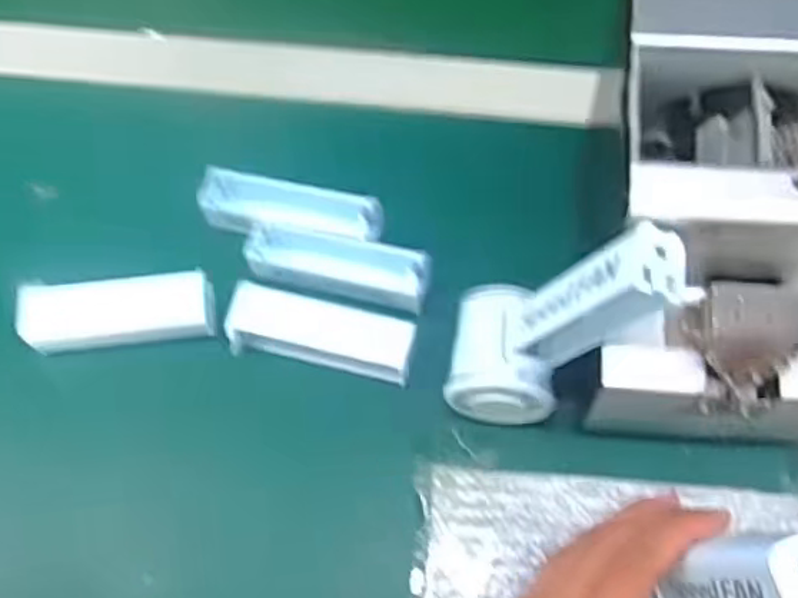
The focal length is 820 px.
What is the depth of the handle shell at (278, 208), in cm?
48.3
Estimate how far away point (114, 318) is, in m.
0.451
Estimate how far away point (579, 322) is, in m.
0.373
